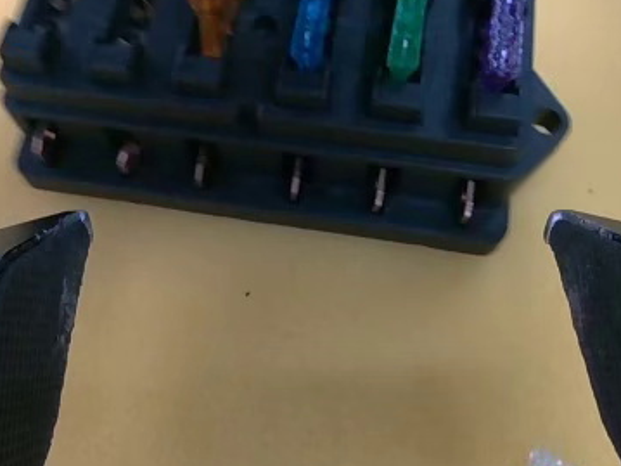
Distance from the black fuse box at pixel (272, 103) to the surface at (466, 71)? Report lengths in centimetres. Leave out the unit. 3.5
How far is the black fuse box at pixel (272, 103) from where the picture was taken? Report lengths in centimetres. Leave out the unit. 11.6
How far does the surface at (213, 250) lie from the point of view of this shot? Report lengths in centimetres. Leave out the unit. 13.5
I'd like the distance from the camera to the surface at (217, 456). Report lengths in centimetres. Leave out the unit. 11.6
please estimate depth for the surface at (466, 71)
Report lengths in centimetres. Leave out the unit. 12.1
